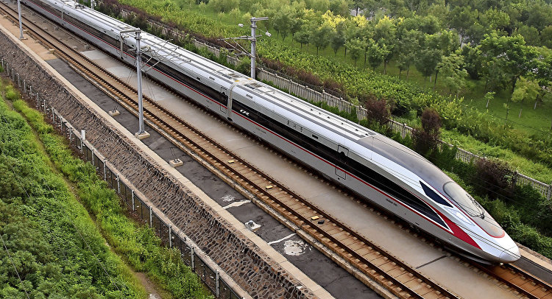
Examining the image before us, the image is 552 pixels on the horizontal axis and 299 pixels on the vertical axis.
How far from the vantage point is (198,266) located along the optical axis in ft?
70.8

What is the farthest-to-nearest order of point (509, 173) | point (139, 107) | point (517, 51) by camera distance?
point (517, 51)
point (139, 107)
point (509, 173)

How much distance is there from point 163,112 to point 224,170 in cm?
1015

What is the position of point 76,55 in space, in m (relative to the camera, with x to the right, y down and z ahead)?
(-17.13, -8.04, 49.00)

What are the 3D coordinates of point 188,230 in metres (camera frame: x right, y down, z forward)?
(-3.57, 3.29, 23.42)

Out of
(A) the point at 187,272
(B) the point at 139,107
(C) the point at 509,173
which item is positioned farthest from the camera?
(B) the point at 139,107

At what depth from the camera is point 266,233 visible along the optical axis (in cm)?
2298

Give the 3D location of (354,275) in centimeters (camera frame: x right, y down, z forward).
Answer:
(277, 447, 2044)

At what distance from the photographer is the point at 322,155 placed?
88.3 ft

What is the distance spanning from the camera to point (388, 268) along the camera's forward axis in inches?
825

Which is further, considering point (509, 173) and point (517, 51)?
point (517, 51)

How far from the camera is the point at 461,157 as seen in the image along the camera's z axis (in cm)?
2920

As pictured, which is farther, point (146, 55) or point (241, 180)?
point (146, 55)

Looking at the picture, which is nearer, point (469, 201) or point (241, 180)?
point (469, 201)

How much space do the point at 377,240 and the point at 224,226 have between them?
6109 millimetres

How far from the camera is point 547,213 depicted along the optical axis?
971 inches

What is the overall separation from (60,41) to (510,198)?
141ft

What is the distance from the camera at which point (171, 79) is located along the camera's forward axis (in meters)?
39.6

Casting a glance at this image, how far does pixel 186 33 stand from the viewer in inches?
2094

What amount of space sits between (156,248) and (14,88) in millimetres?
25783

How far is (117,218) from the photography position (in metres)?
24.4

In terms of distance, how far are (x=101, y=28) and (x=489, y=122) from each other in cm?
3169

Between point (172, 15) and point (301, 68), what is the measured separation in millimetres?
25194
